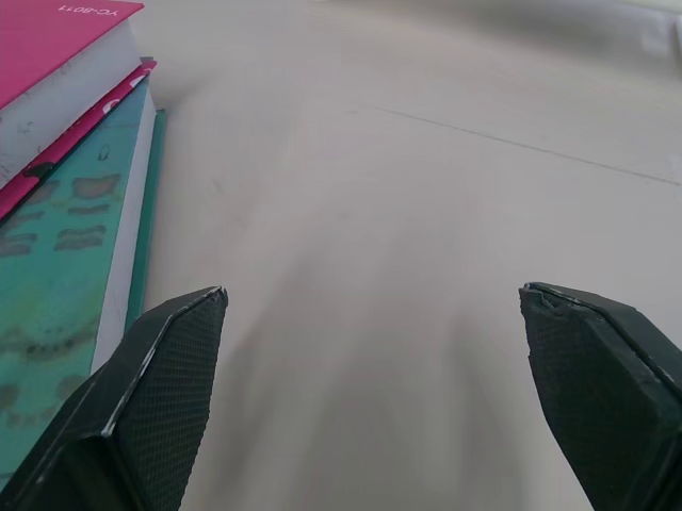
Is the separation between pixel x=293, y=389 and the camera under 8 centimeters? No
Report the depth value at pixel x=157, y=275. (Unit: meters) 0.143 meters
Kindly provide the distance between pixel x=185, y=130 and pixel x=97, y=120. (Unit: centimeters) 4.1 centimeters
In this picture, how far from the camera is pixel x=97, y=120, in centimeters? 17.1 centimeters
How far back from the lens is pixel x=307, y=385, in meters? 0.121 meters
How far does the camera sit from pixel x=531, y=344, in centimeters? 9.4 centimeters
